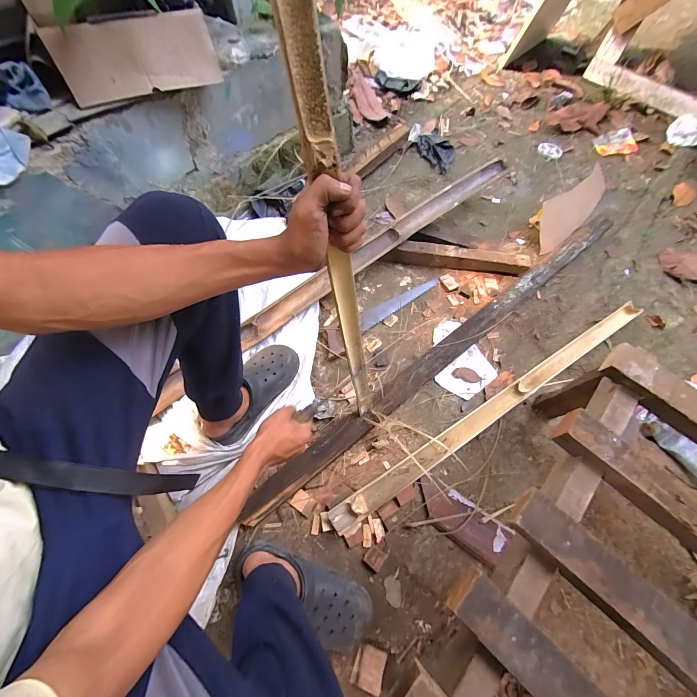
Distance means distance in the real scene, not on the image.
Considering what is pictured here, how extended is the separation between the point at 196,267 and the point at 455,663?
561 mm

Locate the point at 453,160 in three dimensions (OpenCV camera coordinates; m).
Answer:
(0.431, -0.771, 1.264)

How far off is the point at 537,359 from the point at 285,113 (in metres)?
1.09

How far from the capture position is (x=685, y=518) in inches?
16.79

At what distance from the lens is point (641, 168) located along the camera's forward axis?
1272mm

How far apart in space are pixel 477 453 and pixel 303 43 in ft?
2.61

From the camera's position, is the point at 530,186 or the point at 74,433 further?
the point at 530,186

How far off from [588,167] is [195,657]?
1.84 meters

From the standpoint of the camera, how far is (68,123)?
665mm

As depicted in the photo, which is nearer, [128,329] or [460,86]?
[128,329]

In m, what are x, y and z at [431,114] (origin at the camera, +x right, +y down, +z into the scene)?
(0.376, -1.062, 1.402)

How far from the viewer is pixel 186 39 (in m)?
0.68

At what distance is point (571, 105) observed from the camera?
1.45 meters

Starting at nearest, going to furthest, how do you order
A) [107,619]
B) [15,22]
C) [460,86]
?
[107,619]
[15,22]
[460,86]

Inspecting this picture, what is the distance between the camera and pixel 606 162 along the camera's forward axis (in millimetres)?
1287

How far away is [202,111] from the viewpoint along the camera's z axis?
827 mm

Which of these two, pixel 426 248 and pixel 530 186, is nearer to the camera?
pixel 426 248

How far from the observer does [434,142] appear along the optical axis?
4.183 ft

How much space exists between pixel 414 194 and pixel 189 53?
0.79m

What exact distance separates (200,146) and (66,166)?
0.33 m

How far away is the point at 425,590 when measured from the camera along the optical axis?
0.65m

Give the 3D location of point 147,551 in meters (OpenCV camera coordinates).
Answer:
(-0.209, 0.211, 0.321)

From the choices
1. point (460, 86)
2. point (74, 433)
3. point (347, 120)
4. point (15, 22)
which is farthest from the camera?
point (460, 86)
